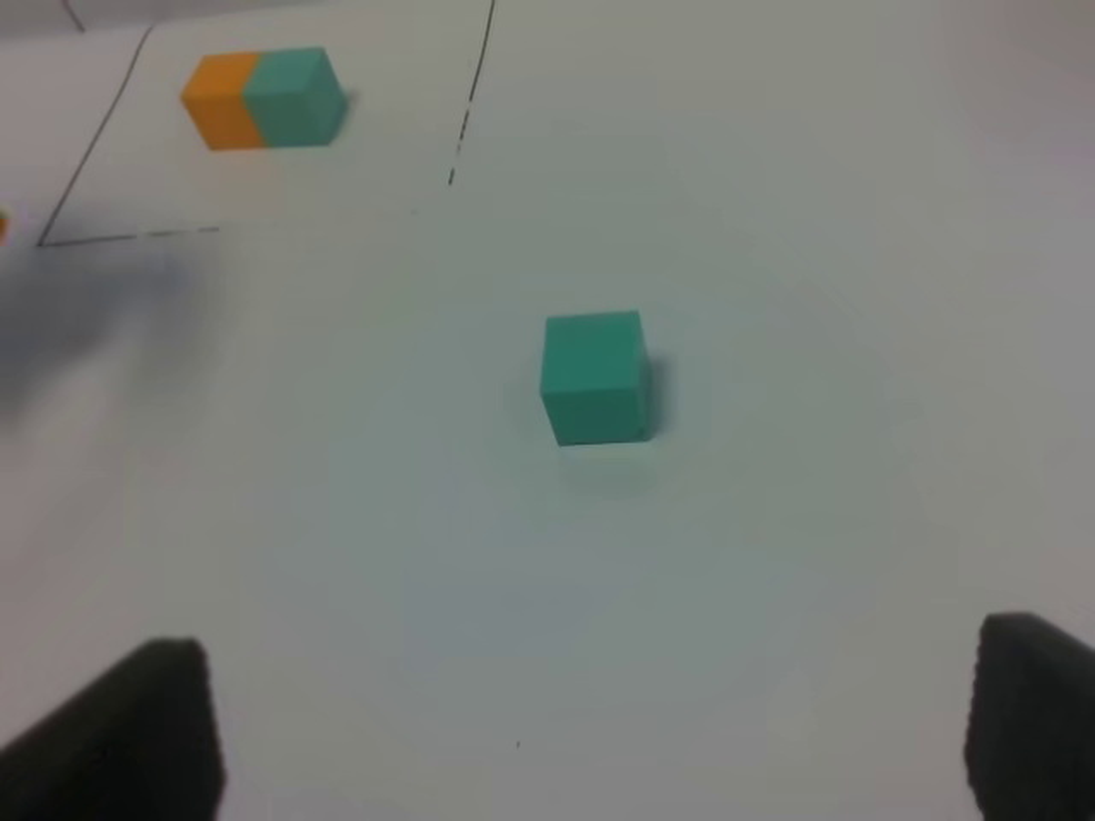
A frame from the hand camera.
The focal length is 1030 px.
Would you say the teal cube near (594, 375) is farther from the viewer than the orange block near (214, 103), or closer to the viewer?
closer
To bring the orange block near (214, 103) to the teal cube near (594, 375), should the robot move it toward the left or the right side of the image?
right
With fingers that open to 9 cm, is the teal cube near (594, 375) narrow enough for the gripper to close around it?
Yes.
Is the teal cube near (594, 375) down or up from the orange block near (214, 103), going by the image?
down
